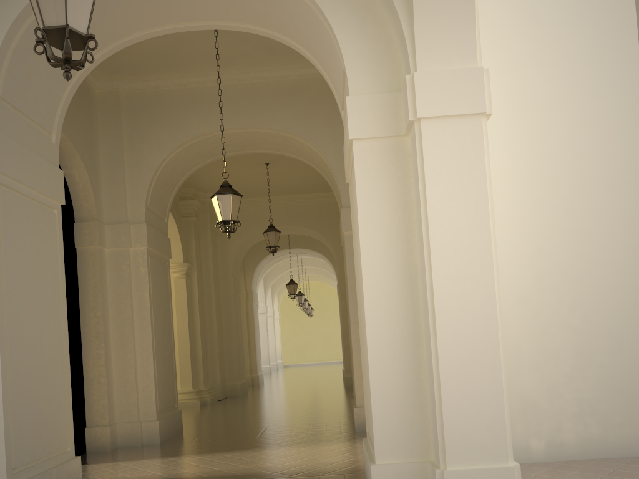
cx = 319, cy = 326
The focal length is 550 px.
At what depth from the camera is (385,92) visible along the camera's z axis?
17.5 feet

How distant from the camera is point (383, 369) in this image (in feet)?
17.3

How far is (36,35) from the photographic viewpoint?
10.2 ft

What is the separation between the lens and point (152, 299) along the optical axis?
1007 cm

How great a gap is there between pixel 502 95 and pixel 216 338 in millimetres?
12447

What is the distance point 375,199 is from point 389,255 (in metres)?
0.56

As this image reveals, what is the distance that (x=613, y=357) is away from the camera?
6592 millimetres

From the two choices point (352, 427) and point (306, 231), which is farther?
point (306, 231)

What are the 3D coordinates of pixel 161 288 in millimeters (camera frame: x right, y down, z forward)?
(-3077, -746, 10673)

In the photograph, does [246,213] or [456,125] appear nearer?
[456,125]

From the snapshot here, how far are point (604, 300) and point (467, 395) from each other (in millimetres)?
2926

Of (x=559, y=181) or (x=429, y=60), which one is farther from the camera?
(x=559, y=181)

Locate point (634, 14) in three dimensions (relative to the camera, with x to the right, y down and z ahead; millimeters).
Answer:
(3865, -3824, 6695)

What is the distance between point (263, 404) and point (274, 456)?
738 cm

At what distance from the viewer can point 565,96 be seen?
6.69 meters

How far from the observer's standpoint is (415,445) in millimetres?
5240

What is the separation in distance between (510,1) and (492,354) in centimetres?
474

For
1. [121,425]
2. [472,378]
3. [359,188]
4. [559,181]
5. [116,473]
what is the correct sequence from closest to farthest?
1. [472,378]
2. [359,188]
3. [559,181]
4. [116,473]
5. [121,425]

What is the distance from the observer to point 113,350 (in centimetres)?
979

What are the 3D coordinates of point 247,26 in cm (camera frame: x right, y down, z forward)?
(-89, -369, 671)

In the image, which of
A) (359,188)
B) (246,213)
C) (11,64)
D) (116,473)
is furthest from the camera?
(246,213)

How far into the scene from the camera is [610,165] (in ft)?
21.8

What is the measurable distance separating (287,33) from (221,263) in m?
12.4
